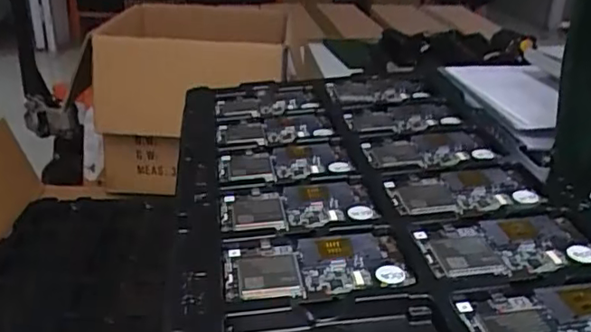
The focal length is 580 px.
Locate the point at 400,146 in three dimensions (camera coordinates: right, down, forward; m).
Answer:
(0.107, -0.020, 0.590)

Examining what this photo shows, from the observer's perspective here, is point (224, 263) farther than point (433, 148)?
No

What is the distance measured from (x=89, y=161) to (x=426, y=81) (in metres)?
1.361

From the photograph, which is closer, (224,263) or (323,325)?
(323,325)

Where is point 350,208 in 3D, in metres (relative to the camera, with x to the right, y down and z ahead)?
(0.045, 0.036, 0.480)

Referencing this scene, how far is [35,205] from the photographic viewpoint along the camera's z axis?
1167 millimetres

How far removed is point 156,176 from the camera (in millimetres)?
1160

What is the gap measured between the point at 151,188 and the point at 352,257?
2.702ft

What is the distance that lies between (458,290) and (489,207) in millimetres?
126

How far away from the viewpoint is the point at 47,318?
826 millimetres

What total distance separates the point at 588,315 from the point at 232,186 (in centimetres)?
29.3

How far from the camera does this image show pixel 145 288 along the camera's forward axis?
2.999 ft

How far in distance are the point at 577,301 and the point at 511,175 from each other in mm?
181

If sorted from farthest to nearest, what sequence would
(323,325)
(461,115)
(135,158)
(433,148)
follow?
(135,158) > (461,115) > (433,148) > (323,325)

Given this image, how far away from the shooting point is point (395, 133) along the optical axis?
62.0cm

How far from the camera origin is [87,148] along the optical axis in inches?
70.95

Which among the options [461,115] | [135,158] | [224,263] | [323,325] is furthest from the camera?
[135,158]

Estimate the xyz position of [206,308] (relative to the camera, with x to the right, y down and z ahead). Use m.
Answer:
(-0.056, 0.089, 0.363)

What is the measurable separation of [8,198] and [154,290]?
1.589 ft

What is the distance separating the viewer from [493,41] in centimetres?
98.5

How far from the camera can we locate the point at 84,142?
177.0 centimetres

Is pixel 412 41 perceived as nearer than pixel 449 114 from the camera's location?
No

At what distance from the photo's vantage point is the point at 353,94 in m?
0.726
